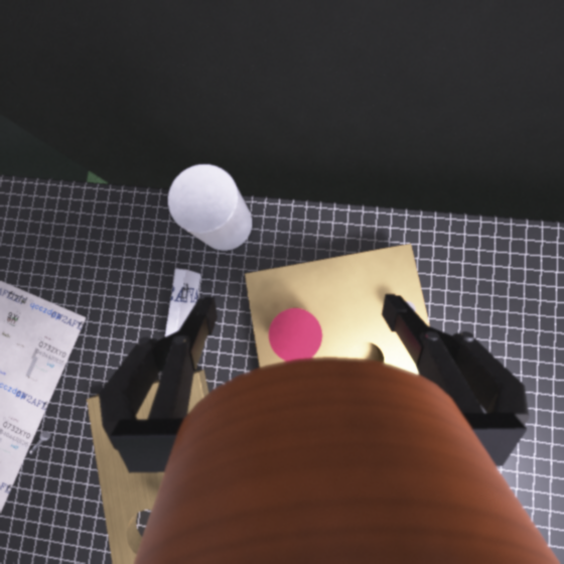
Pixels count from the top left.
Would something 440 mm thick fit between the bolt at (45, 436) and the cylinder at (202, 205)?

No.

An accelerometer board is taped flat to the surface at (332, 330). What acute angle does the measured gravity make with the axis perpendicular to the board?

0°.

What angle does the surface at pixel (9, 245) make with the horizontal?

0°.

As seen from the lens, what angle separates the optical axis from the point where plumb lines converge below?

6°.

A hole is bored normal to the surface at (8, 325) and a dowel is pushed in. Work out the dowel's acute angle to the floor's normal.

0°.

